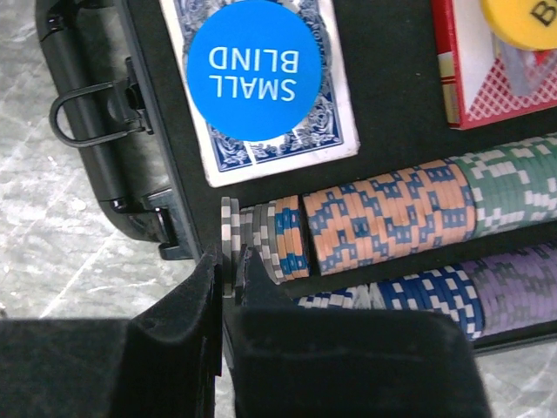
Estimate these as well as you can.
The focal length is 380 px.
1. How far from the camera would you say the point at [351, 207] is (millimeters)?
164 mm.
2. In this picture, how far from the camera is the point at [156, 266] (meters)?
0.236 m.
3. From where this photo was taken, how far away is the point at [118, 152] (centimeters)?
19.8 cm.
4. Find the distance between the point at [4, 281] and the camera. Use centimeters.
23.3 cm.
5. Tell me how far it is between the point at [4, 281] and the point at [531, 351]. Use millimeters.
355 mm.
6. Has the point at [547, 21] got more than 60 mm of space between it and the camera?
Yep.
